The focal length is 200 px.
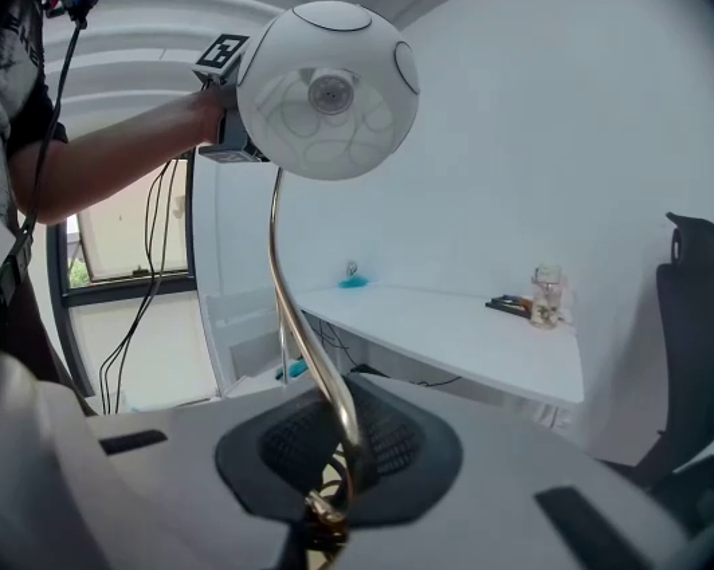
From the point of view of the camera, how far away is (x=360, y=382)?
96 mm

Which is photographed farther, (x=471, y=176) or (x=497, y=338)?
(x=471, y=176)

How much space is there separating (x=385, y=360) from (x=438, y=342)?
2.572 feet

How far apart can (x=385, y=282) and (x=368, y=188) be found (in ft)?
2.034

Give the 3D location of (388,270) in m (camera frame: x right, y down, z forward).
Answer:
(0.191, -0.089, 1.218)

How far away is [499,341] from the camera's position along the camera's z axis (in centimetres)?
43.1

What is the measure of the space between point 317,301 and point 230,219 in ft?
1.939

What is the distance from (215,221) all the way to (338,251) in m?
0.731

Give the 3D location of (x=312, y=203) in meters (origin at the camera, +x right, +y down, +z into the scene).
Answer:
(-0.261, -0.483, 1.122)

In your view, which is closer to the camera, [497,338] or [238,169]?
[497,338]

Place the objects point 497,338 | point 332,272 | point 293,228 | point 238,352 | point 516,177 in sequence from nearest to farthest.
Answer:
point 497,338 → point 516,177 → point 238,352 → point 293,228 → point 332,272

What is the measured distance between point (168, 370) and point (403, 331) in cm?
134.4

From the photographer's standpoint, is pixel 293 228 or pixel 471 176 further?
pixel 293 228

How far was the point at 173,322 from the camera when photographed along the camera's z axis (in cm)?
89.3

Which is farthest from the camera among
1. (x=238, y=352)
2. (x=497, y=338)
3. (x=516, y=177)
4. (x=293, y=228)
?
(x=293, y=228)

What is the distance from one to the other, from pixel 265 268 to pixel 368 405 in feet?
3.406

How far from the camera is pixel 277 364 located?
1.025 metres

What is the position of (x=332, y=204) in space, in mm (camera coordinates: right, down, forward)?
(-152, -505, 1208)

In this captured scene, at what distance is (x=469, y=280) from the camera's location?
87.3cm

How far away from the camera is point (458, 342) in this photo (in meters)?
0.454

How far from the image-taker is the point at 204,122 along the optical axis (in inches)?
6.45

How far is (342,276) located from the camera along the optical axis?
1321mm

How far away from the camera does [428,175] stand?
0.932 m
